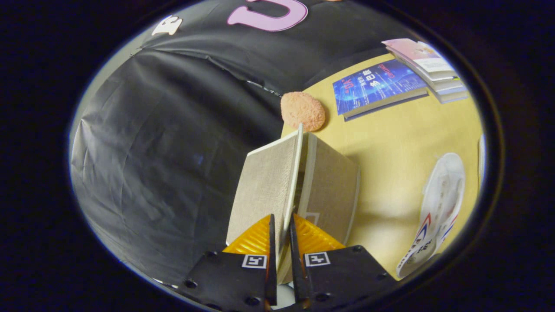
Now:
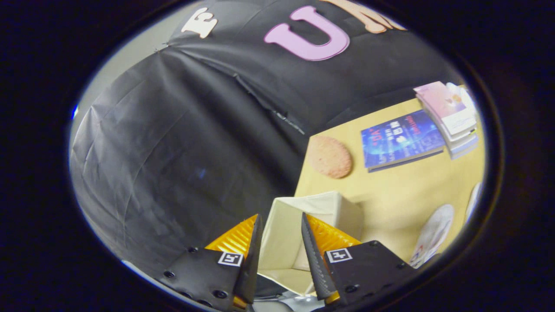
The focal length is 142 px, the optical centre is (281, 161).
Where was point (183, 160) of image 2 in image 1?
[165, 139]
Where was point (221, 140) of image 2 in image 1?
[198, 115]
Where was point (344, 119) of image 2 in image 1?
[321, 80]
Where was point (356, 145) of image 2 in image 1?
[331, 98]
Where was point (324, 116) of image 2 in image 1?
[299, 79]
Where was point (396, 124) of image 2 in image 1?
[368, 71]
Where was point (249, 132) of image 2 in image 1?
[226, 104]
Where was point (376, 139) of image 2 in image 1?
[348, 87]
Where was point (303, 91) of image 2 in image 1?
[273, 58]
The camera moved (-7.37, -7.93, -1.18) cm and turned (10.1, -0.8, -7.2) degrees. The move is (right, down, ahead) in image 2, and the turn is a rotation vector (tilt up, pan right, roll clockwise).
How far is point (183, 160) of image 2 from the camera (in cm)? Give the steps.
In image 1: (165, 139)
Lens distortion: too large to triangulate
Estimated depth ≈ 47.7 cm
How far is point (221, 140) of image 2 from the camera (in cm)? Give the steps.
In image 1: (198, 115)
Lens distortion: too large to triangulate
Estimated depth ≈ 58.7 cm
